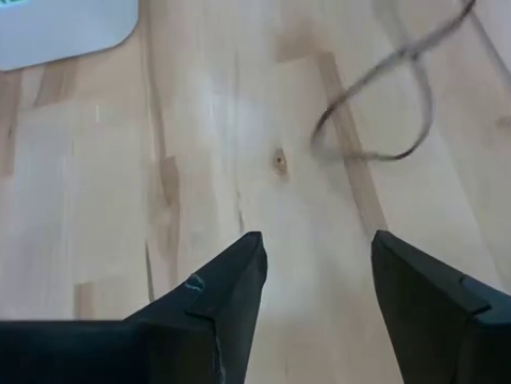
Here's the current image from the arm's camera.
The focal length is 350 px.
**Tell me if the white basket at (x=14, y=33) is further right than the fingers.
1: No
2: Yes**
1

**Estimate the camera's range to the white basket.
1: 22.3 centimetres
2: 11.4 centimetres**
1

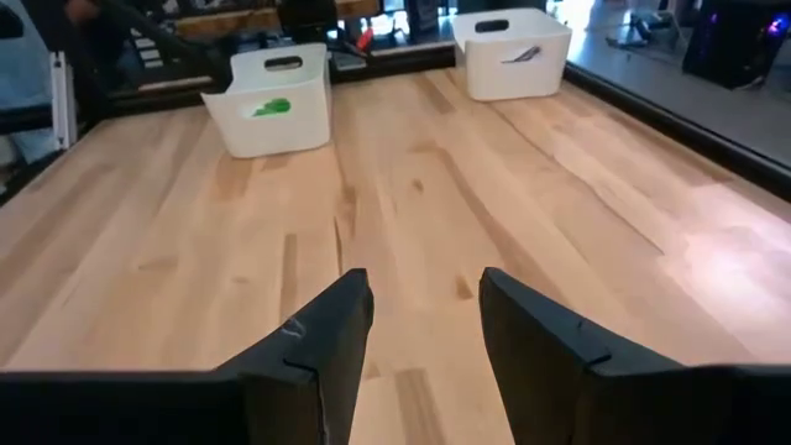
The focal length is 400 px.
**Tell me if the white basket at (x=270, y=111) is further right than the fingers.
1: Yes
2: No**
2

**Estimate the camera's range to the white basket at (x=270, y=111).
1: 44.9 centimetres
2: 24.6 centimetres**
1

